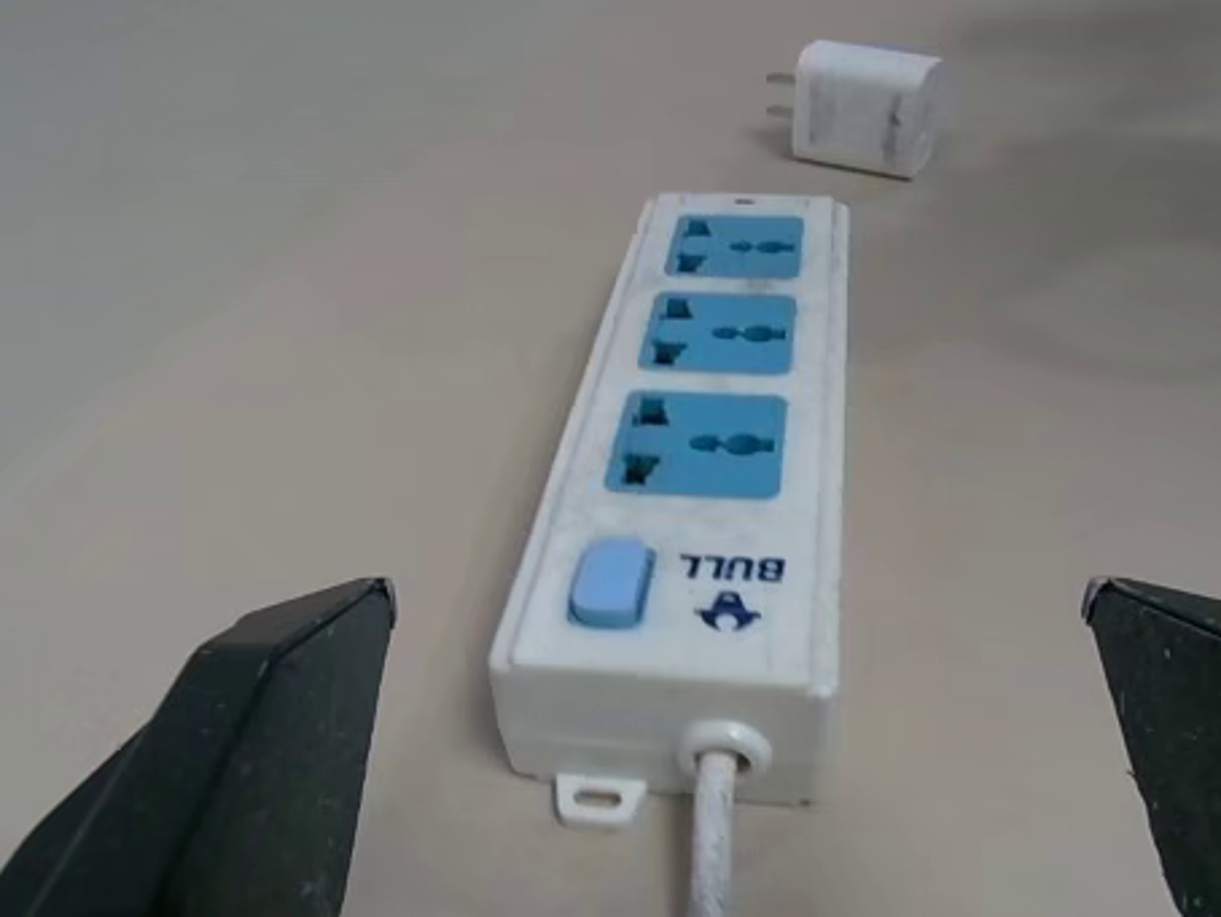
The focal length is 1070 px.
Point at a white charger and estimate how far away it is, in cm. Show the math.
Position in the image: (861, 111)
Opposite edges: (794, 95), (937, 120)
Apparent size = √((937 - 794)² + (120 - 95)²) = 145 px
Real size ≈ 4.6 cm
Depth = focal length × real size / apparent size = 1070 × 4.6 / 145 = 33.9 cm
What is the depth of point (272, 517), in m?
0.24
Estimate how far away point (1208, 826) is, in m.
0.08
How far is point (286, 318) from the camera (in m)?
0.30
